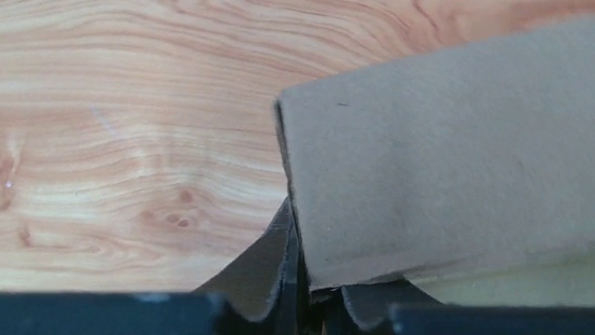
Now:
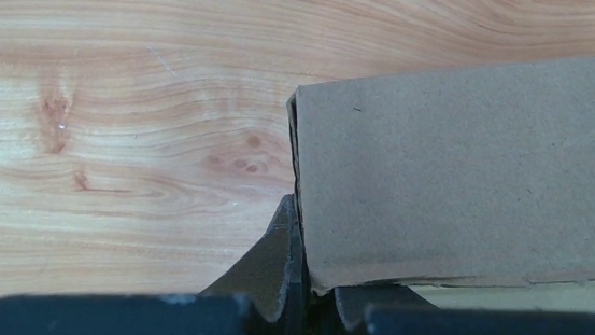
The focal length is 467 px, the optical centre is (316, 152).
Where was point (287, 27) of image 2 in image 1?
[218, 84]
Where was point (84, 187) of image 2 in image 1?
[27, 244]
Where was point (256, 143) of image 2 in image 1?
[188, 198]
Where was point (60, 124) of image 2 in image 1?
[7, 182]
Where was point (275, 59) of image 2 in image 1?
[207, 116]
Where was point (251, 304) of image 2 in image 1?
on the gripper
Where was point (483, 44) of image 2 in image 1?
hidden
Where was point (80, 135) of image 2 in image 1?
[25, 193]
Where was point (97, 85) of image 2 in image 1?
[42, 145]
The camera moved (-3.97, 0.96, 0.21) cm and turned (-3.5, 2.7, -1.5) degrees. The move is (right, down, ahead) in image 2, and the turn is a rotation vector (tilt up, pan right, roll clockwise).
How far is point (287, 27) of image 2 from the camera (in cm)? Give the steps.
Same point in image 1: (218, 84)
Lens distortion: small
Without the rotation = (218, 84) rotated by (3.5, -2.7, 1.5) degrees = (196, 51)
Shift in x = 196 - 287 = -91 px
Pixels from centre = 196 - 316 = -120 px
Depth = (focal length · move right - pixels from centre · move ahead) / shift = (467 · (-3.97) - (-120) · 0.21) / (-91) = (-1853.99 - (-25.2)) / (-91) = -1828.79 / (-91) = 20.1 cm
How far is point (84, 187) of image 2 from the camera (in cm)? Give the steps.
Same point in image 1: (27, 244)
Lens distortion: small
Without the rotation = (27, 244) rotated by (3.5, -2.7, 1.5) degrees = (-3, 209)
Shift in x = -3 - 84 = -87 px
Pixels from centre = -3 - 316 = -319 px
Depth = (focal length · move right - pixels from centre · move ahead) / shift = (467 · (-3.97) - (-319) · 0.21) / (-87) = (-1853.99 - (-66.99)) / (-87) = -1787 / (-87) = 20.5 cm
